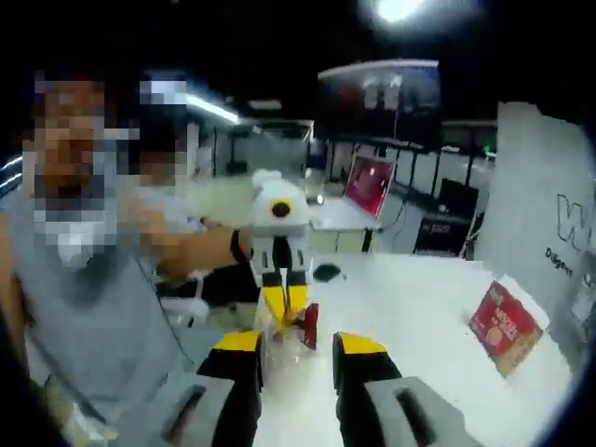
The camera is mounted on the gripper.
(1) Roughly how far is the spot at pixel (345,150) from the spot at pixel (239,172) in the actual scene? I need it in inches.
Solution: Around 123.8 inches.
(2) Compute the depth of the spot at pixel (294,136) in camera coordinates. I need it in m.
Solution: Around 4.792 meters.
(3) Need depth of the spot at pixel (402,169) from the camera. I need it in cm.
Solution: Around 444.1 centimeters.
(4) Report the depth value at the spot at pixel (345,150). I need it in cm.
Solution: Around 522.7 centimeters.
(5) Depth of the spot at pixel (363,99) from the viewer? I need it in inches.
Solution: Around 23.7 inches.
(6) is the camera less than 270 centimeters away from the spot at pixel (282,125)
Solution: No.
